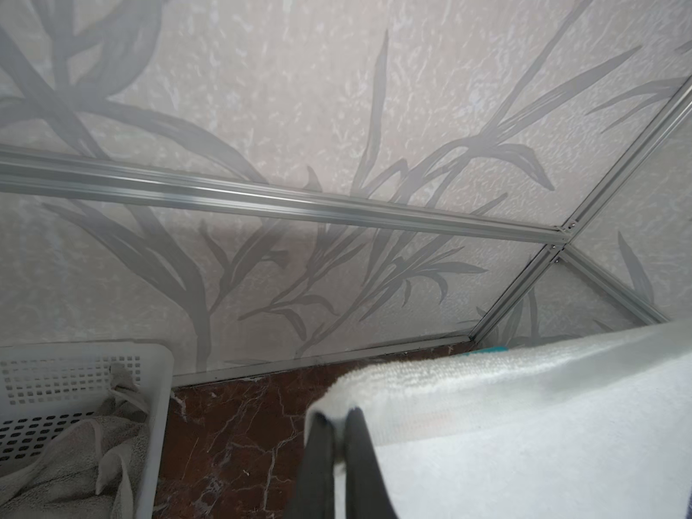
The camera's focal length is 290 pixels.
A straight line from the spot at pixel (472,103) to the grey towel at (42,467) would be 0.73 m long.
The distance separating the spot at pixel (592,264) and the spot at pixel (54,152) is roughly 0.98 m.
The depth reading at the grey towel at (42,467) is 0.36 m.
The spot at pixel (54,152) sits 0.29 m from the camera.
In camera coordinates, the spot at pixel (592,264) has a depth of 0.70 m.
